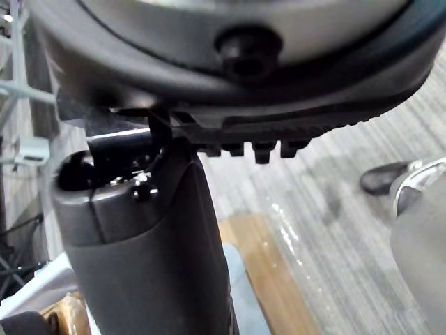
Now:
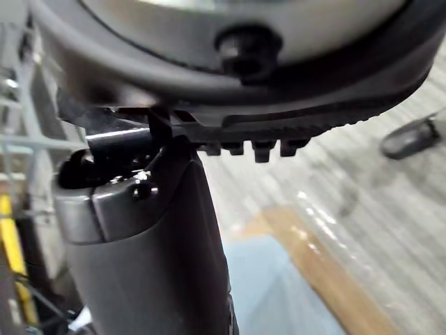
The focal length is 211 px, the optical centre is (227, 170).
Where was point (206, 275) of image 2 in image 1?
on the gripper
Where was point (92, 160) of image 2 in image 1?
on the gripper
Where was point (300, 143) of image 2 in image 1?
on the gripper
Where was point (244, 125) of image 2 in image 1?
on the gripper
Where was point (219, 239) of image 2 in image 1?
on the gripper
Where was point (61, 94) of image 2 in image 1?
on the gripper
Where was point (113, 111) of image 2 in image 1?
on the gripper
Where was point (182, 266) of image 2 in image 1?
on the gripper
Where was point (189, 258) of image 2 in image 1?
on the gripper
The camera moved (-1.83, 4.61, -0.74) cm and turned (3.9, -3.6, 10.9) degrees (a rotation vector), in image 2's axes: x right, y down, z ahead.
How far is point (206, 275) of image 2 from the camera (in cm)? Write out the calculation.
Match in image 1: it moves with the camera, so can't triangulate
Estimated depth ≈ 7.2 cm
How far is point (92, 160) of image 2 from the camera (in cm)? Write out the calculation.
Match in image 1: it moves with the camera, so can't triangulate
Estimated depth ≈ 6.5 cm
